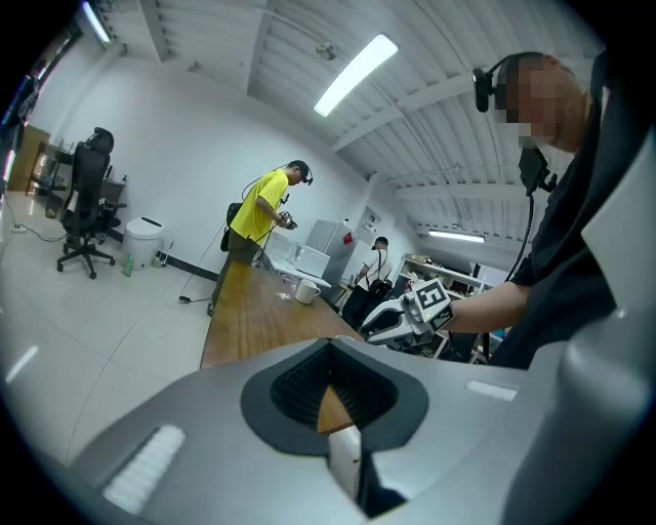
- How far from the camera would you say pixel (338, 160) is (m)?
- 2.46 metres
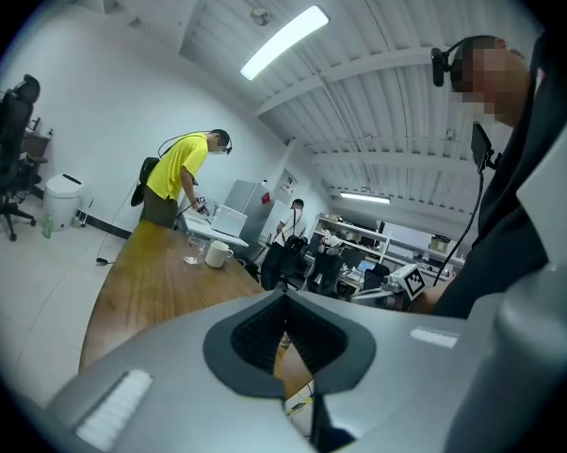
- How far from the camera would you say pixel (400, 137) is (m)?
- 1.49 metres
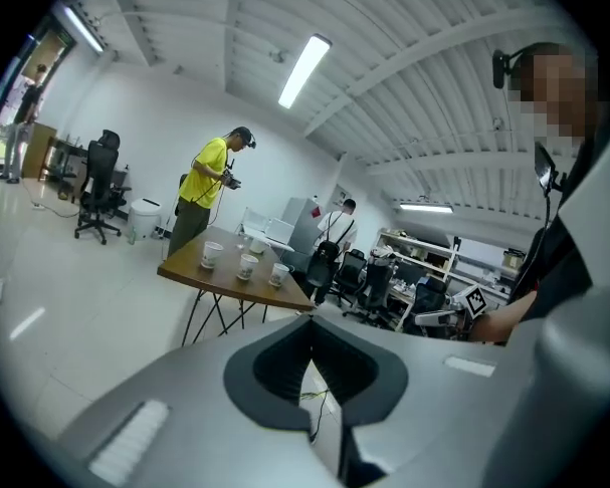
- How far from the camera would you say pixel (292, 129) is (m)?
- 2.46 metres
